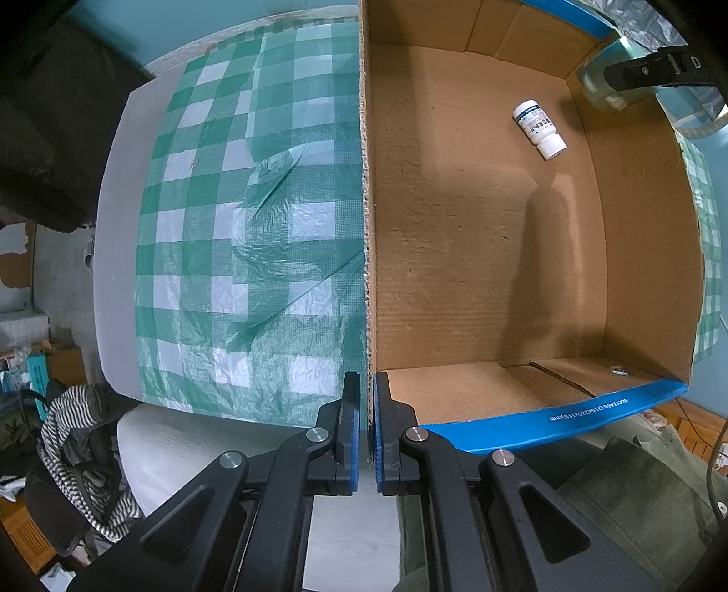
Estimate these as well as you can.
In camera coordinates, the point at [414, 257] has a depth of 194 millimetres.
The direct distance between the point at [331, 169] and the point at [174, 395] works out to 246 millimetres.
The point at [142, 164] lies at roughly 198 millimetres from the camera.
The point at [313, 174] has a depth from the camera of 194 millimetres.
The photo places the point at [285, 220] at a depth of 197 millimetres.
